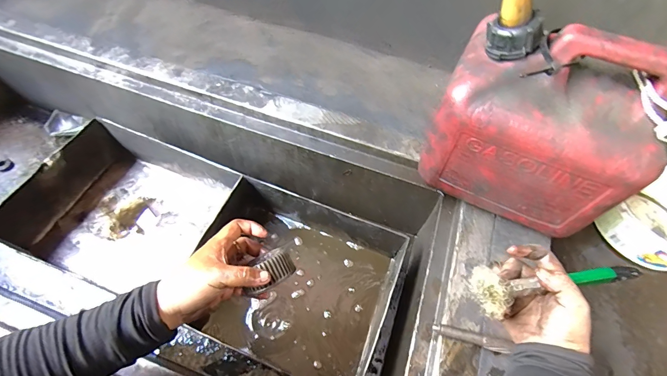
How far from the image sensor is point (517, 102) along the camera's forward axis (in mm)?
372

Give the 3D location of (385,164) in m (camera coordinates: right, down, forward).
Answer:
(0.094, -0.043, 0.605)

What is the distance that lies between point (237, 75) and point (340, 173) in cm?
28.0

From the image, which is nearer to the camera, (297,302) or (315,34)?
(297,302)

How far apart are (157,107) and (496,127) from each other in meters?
0.62

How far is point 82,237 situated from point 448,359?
2.317 ft

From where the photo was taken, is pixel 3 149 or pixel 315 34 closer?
pixel 315 34

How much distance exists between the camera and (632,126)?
0.35m

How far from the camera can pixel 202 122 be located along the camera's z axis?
0.66 metres

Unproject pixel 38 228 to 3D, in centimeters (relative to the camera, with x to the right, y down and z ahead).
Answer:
(-58.6, 8.0, 67.5)

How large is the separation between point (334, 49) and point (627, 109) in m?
0.50

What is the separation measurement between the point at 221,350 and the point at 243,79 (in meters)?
0.50

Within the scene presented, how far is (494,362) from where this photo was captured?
0.41 meters

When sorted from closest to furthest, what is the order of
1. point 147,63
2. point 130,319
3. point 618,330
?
point 130,319
point 618,330
point 147,63

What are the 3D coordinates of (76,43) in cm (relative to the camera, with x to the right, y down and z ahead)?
(-52.1, -29.3, 68.6)

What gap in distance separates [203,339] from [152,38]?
1.975 feet

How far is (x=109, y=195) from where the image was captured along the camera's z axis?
0.74 metres

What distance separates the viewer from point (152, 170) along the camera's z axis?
78.5 centimetres

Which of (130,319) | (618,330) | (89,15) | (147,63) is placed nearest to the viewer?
(130,319)

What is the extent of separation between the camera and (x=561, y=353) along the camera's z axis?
330 millimetres

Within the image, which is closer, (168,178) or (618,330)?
(618,330)

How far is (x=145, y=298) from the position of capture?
33.6cm

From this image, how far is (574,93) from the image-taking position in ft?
1.23
